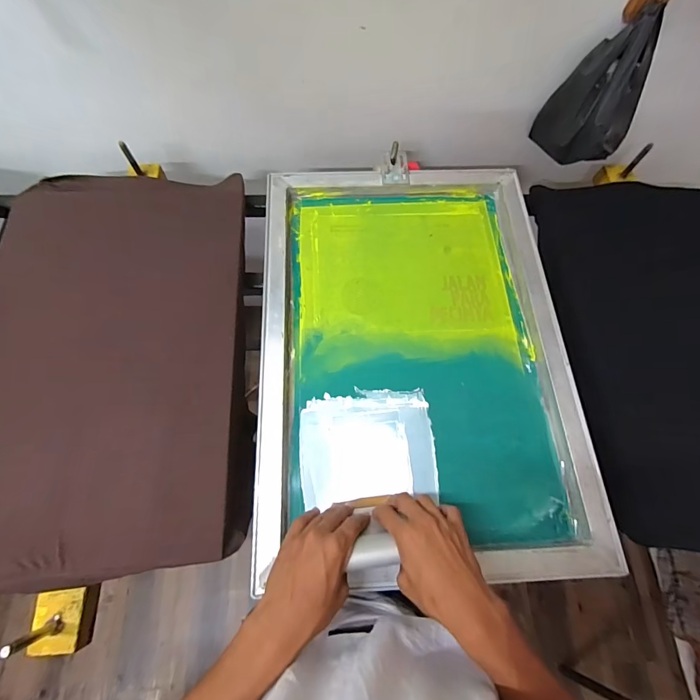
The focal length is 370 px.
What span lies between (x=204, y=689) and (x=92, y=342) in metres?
0.48

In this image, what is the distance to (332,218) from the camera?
68.6 centimetres

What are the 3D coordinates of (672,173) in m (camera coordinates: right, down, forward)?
(0.751, -0.411, 0.865)

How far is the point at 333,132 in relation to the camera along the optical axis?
744 millimetres

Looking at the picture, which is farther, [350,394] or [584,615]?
[584,615]

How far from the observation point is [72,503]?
0.51m

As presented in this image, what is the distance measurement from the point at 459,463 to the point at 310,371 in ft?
0.85

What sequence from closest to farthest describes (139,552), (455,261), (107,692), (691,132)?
(139,552), (455,261), (691,132), (107,692)

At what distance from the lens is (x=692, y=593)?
1059 mm

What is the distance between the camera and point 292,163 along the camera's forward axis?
2.610ft

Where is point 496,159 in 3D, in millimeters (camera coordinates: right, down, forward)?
(325, -424, 816)

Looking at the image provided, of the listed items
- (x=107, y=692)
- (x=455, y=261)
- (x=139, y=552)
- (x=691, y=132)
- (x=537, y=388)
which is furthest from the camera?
(x=107, y=692)

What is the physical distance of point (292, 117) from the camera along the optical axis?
72.8 cm

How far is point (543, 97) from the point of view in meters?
0.72

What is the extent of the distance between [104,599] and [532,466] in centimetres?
134.9

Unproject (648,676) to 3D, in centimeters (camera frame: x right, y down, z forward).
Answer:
(92.2, 100.9, 120.0)

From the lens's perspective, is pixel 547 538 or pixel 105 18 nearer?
pixel 547 538

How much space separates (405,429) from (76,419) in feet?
1.59

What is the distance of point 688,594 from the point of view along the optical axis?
3.506ft

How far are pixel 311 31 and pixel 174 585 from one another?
1518 mm

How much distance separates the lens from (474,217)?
2.277 ft

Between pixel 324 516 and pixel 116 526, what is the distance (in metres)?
0.30

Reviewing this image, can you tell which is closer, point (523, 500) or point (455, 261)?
point (523, 500)
